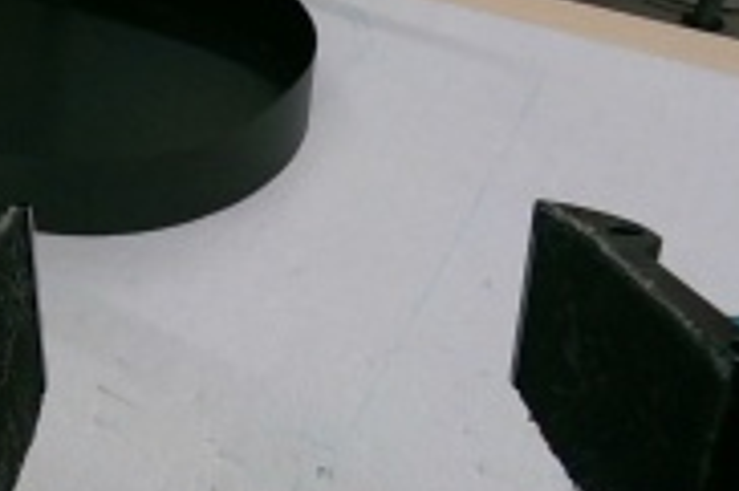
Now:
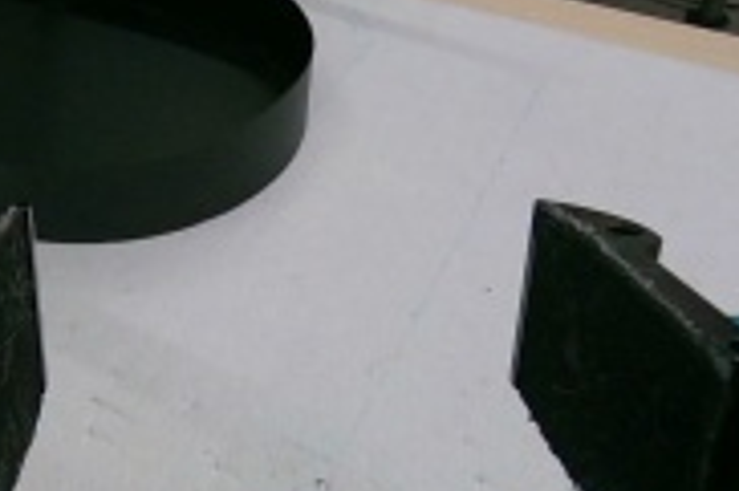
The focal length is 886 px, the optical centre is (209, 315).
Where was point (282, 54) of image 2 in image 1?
[285, 52]
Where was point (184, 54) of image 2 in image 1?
[188, 51]
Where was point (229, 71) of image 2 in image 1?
[232, 67]
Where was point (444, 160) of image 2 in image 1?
[444, 157]
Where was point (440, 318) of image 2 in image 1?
[440, 312]
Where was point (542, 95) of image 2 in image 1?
[541, 94]
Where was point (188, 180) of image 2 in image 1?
[193, 174]
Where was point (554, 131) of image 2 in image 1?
[553, 130]
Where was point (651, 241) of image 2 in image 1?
on the gripper
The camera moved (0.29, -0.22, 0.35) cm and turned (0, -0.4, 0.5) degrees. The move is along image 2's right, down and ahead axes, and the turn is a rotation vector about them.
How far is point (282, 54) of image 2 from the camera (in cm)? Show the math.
In image 1: (285, 52)
Lens distortion: small
With the camera's turn undone = (285, 52) rotated by (0, 0.4, -0.5) degrees = (289, 51)
Parallax in x = 289 − 282 = 7 px, too small to triangulate
Depth by eye ≈ 34.4 cm
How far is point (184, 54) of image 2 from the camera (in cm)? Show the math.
In image 1: (188, 51)
Lens distortion: small
With the camera's turn undone = (188, 51) rotated by (0, 0.4, -0.5) degrees = (192, 51)
Parallax in x = 192 − 184 = 8 px, too small to triangulate
Depth by eye ≈ 36.4 cm
